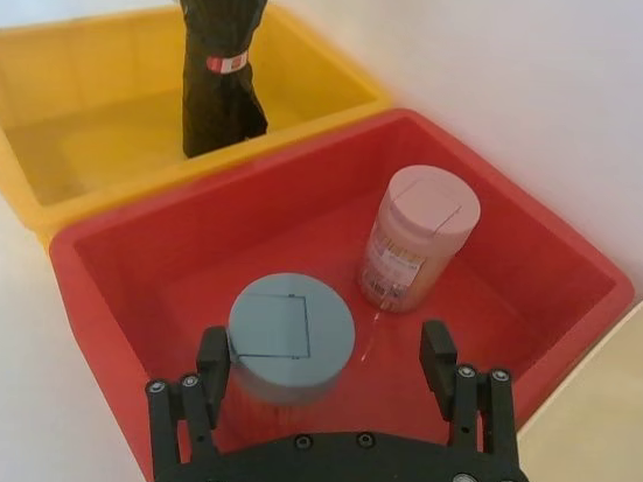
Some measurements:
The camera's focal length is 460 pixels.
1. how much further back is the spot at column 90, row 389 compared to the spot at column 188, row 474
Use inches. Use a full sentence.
Along the depth axis, the spot at column 90, row 389 lies beyond the spot at column 188, row 474 by 4.8 inches.
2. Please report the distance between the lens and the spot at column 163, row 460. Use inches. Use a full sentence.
Relative to the camera, the spot at column 163, row 460 sits at a depth of 4.9 inches.
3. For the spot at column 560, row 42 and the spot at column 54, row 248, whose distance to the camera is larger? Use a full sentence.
Between the spot at column 560, row 42 and the spot at column 54, row 248, the object deeper in the scene is the spot at column 560, row 42.
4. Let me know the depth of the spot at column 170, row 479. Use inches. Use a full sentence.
The range from the camera to the spot at column 170, row 479 is 4.1 inches.
